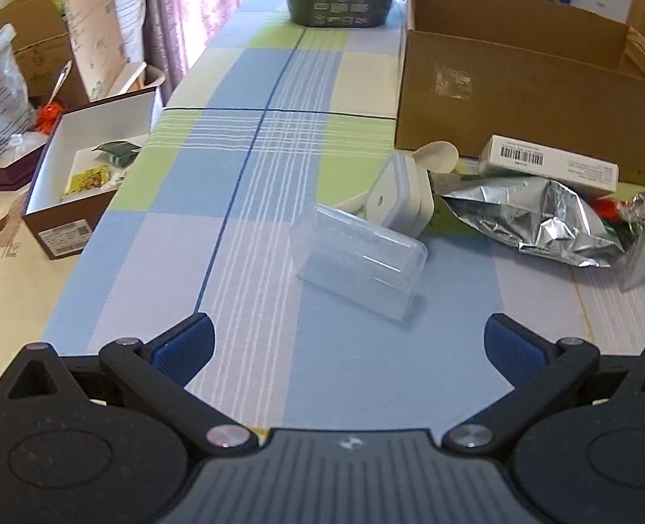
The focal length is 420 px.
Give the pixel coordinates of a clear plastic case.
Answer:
[359, 260]

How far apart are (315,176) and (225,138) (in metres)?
0.11

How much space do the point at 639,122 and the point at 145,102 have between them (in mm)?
893

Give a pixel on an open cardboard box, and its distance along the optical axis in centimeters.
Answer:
[537,95], 31.8 centimeters

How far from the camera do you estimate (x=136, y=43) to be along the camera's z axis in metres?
1.34

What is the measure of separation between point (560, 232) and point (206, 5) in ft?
5.47

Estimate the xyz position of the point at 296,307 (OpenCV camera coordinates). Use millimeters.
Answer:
(-18, 32, 284)

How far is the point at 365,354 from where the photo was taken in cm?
26.2

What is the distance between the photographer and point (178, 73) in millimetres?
1585

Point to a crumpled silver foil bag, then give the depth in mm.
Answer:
[531,218], 296 mm

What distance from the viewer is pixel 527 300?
0.28 metres

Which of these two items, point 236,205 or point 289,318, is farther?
point 236,205

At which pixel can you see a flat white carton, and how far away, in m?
[548, 159], 0.295 m

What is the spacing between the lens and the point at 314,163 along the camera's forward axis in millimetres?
384

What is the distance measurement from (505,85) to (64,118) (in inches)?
34.42

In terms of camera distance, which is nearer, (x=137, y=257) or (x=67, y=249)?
(x=137, y=257)

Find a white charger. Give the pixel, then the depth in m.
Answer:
(401, 198), 0.265 m

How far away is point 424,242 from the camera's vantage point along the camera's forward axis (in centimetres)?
32.2

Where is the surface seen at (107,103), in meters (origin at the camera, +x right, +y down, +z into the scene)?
(-0.483, -0.335, 0.780)

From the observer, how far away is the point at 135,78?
121.9 cm

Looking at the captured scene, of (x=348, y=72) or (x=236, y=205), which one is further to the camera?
(x=348, y=72)

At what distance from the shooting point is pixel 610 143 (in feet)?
1.11
